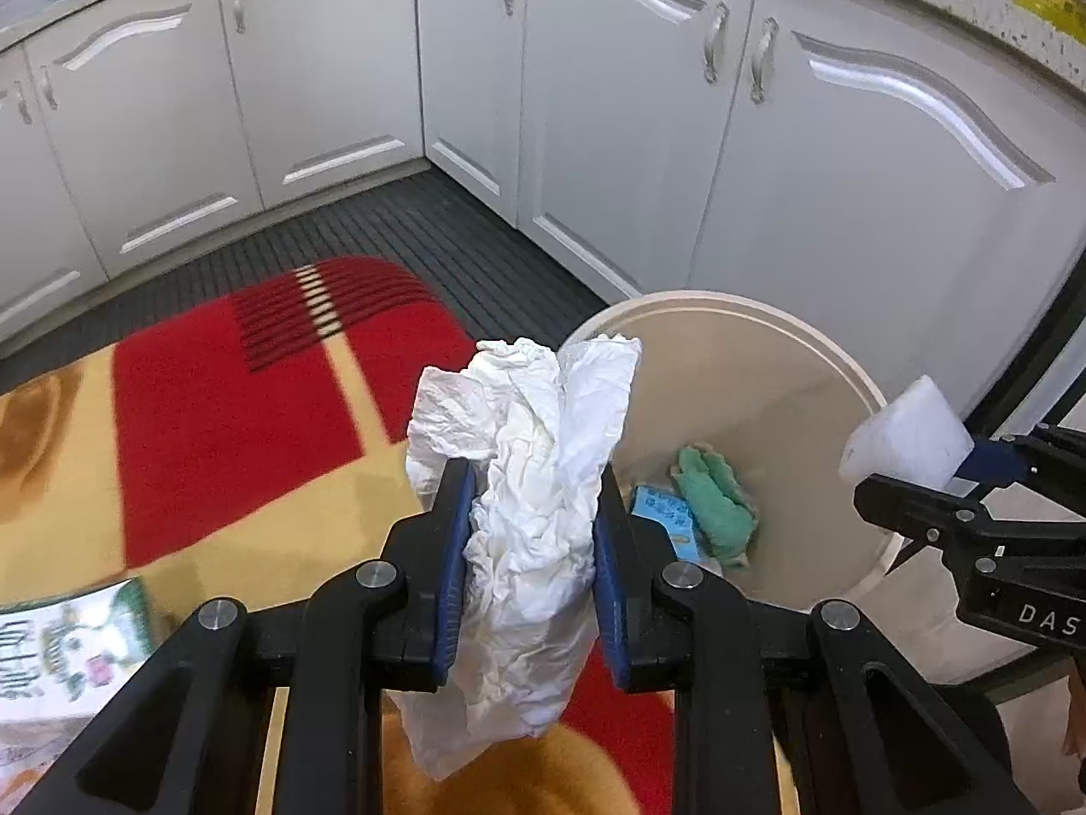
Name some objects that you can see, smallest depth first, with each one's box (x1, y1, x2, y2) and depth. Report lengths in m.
1. beige trash bin: [569, 291, 902, 610], 0.430 m
2. green crumpled cloth: [671, 445, 757, 565], 0.465 m

